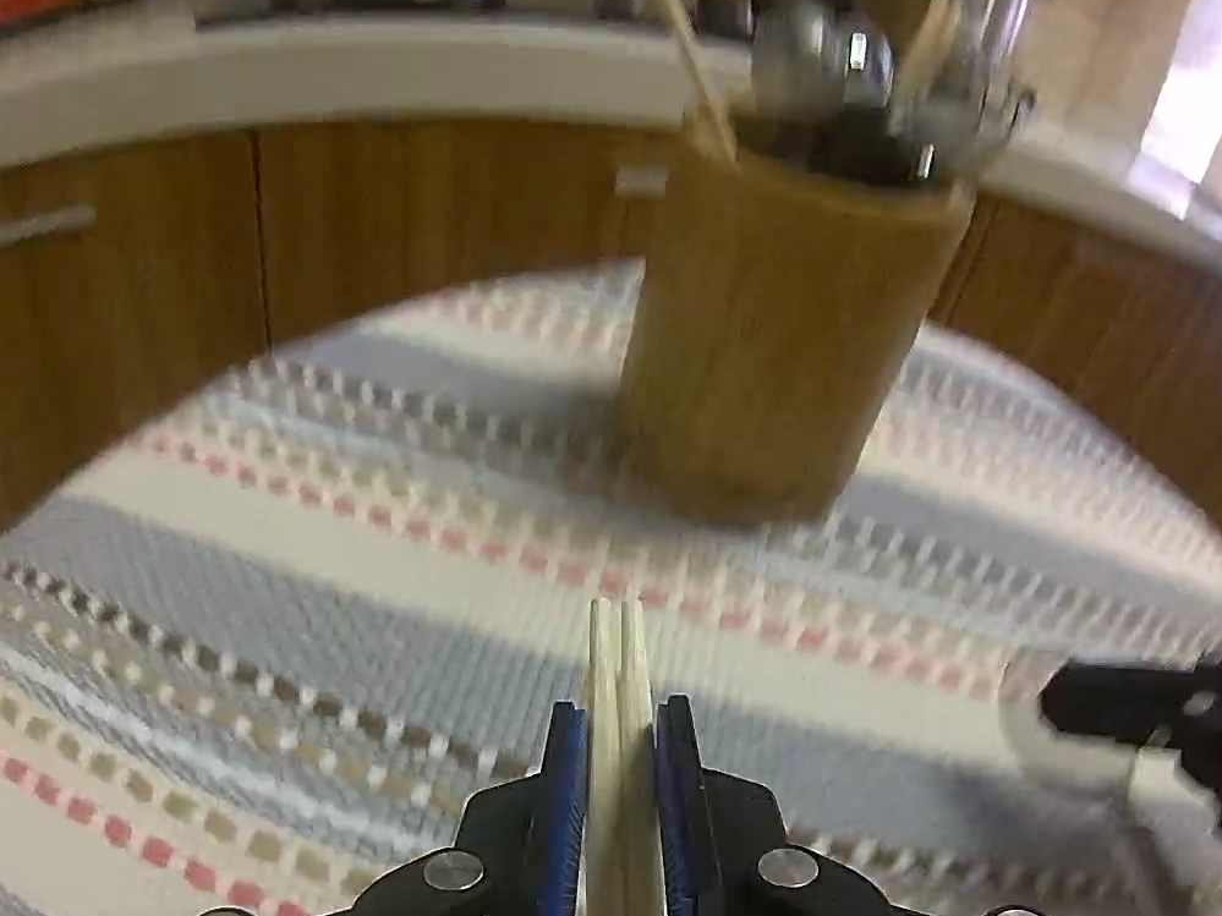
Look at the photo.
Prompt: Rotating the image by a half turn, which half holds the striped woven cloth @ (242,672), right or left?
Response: right

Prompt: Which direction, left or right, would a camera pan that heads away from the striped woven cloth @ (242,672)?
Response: right

